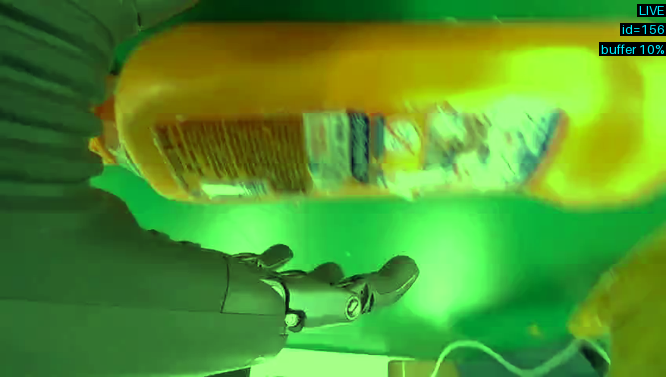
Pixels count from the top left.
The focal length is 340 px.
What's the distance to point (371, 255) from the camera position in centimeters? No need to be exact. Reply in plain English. It's 35 centimetres away.
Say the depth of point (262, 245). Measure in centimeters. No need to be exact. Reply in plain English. Point (262, 245) sits about 36 centimetres away.
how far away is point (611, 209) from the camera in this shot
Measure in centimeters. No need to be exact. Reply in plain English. Maybe 25 centimetres.
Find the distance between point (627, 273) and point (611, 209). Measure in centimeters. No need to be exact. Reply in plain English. 11 centimetres or so.
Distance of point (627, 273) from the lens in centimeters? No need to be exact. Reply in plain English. About 31 centimetres from the camera.
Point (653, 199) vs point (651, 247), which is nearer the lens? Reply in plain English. point (653, 199)
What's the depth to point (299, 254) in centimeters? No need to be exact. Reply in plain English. It's roughly 37 centimetres from the lens.
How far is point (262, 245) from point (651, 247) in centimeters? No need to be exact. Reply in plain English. Approximately 35 centimetres.
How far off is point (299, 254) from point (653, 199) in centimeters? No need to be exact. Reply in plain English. My estimate is 30 centimetres.
